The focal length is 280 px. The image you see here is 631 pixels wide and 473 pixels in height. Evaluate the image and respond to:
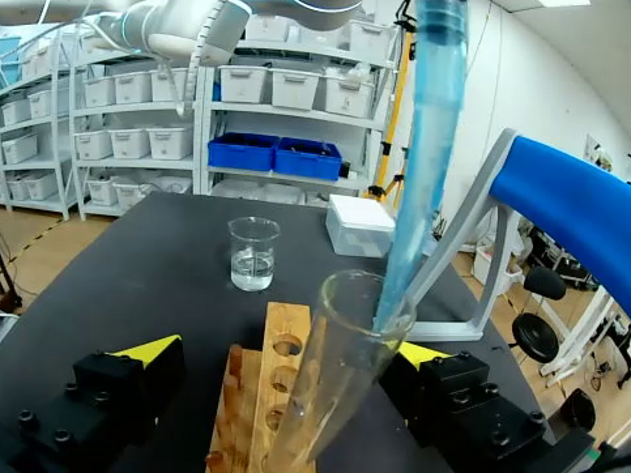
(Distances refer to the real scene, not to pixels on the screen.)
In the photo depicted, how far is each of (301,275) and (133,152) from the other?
1.855 meters

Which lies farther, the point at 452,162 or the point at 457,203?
the point at 457,203

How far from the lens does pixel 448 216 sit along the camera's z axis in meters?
2.562

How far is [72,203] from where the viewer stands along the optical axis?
1758 mm

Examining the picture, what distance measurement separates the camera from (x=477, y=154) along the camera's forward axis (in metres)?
2.283

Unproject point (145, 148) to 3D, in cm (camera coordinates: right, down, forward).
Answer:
(-122.9, -66.7, 167.7)

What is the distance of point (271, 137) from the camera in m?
2.071

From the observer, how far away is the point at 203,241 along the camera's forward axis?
44.6cm

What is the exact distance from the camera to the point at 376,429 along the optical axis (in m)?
0.208

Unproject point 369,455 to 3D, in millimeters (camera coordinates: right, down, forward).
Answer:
(54, 190, 183)

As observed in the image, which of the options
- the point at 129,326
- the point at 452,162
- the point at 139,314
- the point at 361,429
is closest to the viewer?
the point at 361,429

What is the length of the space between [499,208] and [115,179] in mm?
2361

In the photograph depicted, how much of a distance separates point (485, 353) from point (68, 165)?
3021 mm

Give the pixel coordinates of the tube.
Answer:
[325, 382]

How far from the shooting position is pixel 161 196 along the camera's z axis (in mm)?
584

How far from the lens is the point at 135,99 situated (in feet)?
4.739

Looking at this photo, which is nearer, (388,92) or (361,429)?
(361,429)

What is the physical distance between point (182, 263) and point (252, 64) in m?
1.924
